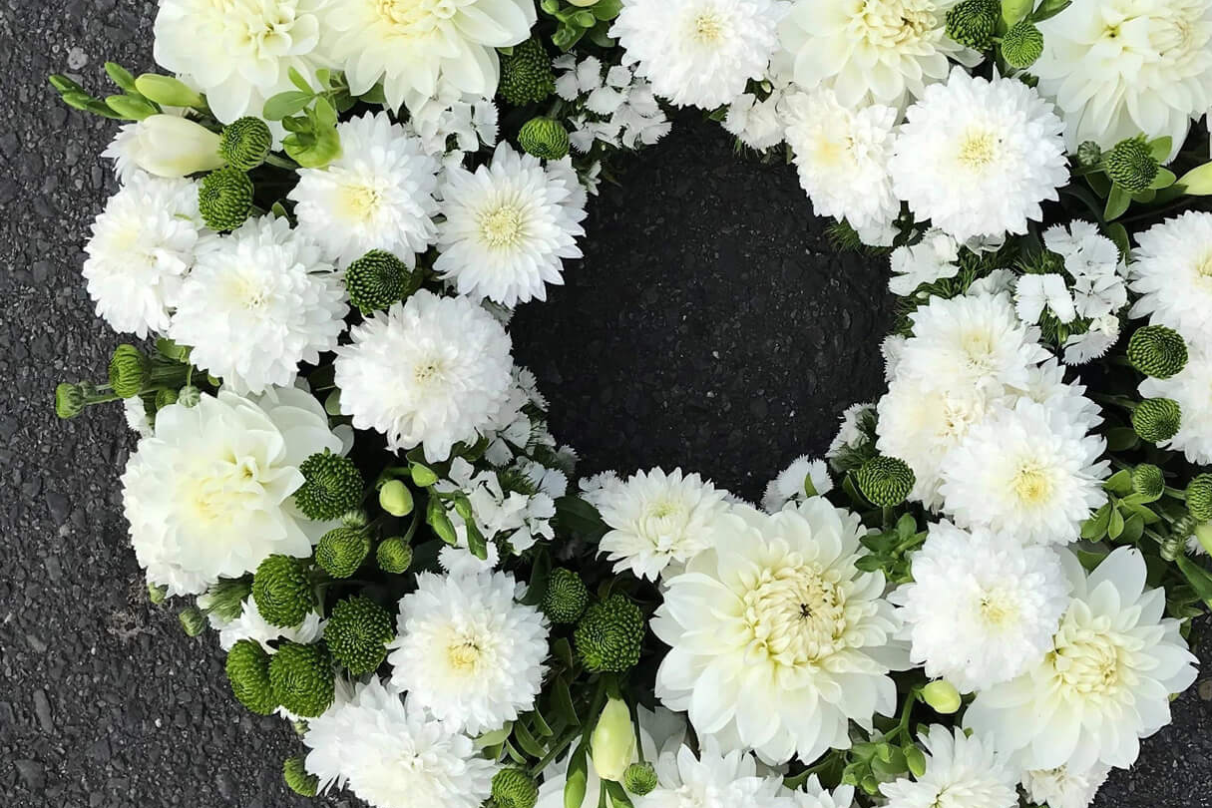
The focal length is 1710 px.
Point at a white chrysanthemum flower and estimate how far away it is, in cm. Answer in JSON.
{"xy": [776, 633], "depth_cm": 55.6}
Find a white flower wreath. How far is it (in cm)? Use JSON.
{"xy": [464, 201], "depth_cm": 58.0}
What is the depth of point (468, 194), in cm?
58.0
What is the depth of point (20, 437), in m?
0.746
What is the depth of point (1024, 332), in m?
0.580
